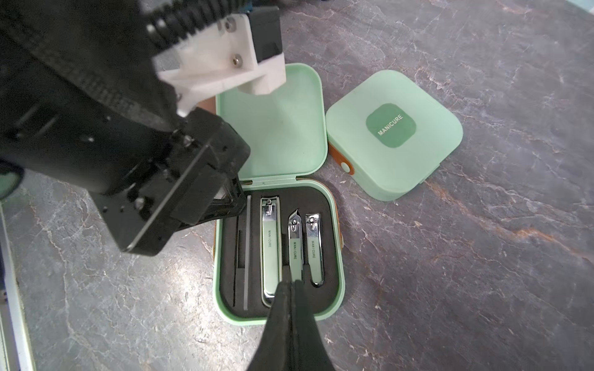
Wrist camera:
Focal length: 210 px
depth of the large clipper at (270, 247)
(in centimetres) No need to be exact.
18

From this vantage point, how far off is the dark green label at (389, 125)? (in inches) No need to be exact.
8

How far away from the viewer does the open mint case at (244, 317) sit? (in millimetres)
167

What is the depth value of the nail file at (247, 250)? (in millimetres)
183

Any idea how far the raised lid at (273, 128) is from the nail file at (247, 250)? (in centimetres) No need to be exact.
11

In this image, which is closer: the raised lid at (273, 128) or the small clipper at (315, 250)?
small clipper

